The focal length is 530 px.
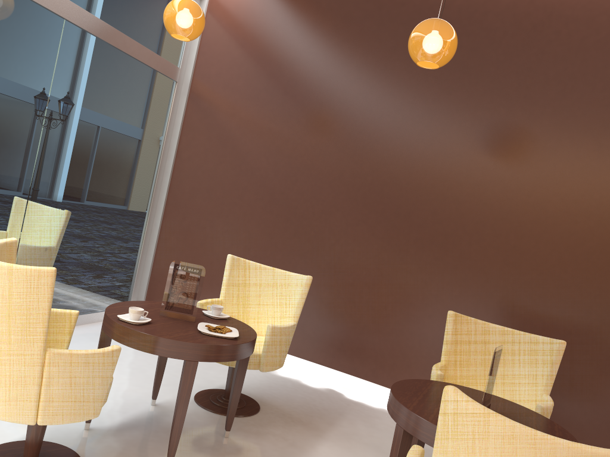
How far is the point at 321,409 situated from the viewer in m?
4.07

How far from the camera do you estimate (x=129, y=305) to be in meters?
3.17

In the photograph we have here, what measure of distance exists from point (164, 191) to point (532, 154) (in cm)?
357

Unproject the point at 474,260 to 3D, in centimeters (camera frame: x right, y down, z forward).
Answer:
(141, 27, 441)

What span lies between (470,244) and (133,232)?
324cm

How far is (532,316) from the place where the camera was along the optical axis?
4144mm

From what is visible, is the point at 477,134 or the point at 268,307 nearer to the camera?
the point at 268,307

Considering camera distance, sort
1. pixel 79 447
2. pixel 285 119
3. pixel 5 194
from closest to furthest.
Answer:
pixel 79 447 → pixel 5 194 → pixel 285 119

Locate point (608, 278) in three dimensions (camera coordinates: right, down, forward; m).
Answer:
(2.23, 0.37, 3.88)

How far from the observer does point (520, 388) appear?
3.41 meters

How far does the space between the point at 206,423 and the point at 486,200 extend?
2802 mm

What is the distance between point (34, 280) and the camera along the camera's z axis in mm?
2067

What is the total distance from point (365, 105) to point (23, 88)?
282cm

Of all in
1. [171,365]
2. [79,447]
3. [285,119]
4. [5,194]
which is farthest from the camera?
[285,119]

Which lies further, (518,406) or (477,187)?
(477,187)

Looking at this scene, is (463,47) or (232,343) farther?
(463,47)

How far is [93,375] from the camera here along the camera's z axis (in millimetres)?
2270

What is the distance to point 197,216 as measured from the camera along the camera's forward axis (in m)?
5.46

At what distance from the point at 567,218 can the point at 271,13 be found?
3.38 meters

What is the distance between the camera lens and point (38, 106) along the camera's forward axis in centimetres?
395

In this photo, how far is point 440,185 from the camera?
4583mm

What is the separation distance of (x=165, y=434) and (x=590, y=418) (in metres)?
3.00

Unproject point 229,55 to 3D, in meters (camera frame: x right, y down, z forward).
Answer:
(-0.78, -1.78, 5.43)
